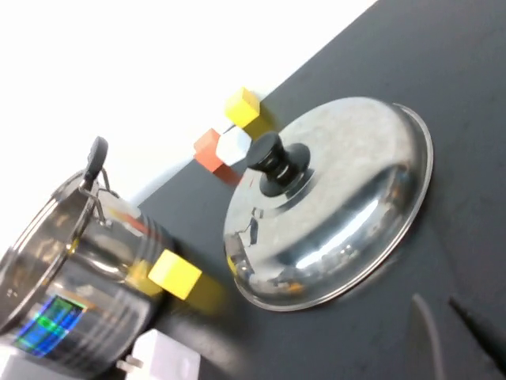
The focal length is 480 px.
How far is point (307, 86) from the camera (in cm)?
60.8
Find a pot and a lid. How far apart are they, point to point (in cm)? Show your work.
Pot: at (71, 301), depth ≈ 47.9 cm
Lid: at (340, 214), depth ≈ 37.2 cm
Gap in the image plane ≈ 26.3 cm
Depth gap = 47.9 − 37.2 = 10.7 cm
Straight-line distance = √(gap in the image plane² + depth gap²) = √(26.3² + 10.7²) = 28.4 cm
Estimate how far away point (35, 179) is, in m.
0.777
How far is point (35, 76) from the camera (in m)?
0.665
